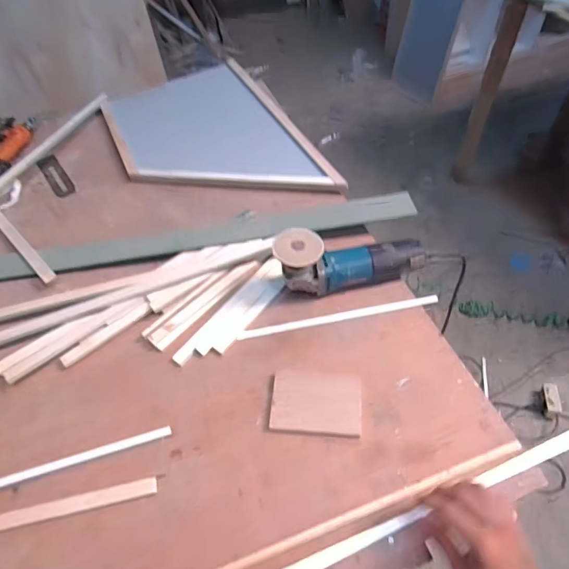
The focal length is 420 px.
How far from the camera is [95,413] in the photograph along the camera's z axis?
642 millimetres

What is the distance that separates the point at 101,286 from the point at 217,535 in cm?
46.6

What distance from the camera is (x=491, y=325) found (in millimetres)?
1686

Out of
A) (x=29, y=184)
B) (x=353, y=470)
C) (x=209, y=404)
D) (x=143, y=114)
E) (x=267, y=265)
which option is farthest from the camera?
(x=143, y=114)

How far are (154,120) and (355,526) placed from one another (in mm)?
1030

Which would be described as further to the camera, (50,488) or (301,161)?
(301,161)

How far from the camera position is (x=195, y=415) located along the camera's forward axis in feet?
2.047

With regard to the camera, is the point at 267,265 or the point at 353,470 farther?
the point at 267,265

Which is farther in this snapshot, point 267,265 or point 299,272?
point 267,265

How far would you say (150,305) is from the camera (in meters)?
0.728

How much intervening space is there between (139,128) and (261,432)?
2.780 ft

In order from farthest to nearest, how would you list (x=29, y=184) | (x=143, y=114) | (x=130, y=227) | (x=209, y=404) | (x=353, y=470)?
(x=143, y=114) > (x=29, y=184) > (x=130, y=227) > (x=209, y=404) > (x=353, y=470)

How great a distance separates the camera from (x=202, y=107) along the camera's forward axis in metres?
1.127

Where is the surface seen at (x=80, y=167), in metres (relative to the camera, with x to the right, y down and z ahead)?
(-0.509, -0.293, 1.040)

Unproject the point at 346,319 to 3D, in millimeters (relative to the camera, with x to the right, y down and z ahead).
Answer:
(106, 59, 716)

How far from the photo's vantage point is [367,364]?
64.8cm

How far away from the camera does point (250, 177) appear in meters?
0.951

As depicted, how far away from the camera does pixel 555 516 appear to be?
127.0cm

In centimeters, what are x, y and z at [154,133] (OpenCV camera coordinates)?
(-33.1, -38.5, 106.1)

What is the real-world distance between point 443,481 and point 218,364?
35.8cm

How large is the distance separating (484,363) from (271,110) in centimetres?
120.9

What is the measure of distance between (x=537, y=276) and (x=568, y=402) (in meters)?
0.633

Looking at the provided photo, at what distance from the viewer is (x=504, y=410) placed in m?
1.493
